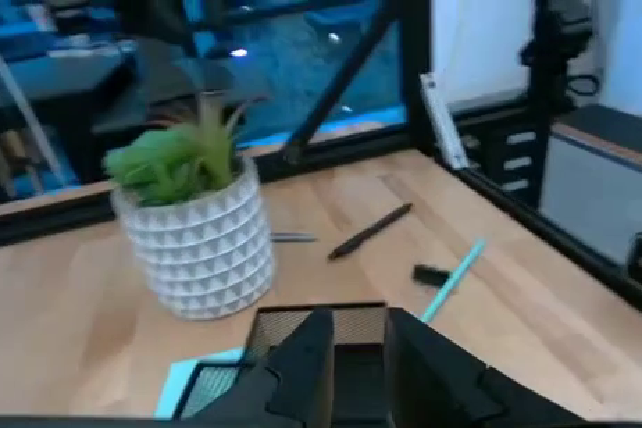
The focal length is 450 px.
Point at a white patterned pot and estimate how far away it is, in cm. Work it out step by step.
Location: (200, 241)
Edges: (138, 260), (268, 229)
Size in pixels = sqrt((268 - 138)^2 + (260 - 229)^2) = 134 px
True size ≈ 12.2 cm
Depth = focal length * true size / size in pixels = 450 * 12.2 / 134 = 41.0 cm
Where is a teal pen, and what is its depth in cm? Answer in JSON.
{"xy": [470, 259], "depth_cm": 45.2}
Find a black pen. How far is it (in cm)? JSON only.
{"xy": [367, 234], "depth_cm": 51.4}
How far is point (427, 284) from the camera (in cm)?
43.2
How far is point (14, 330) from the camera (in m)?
0.462
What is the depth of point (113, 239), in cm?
60.1
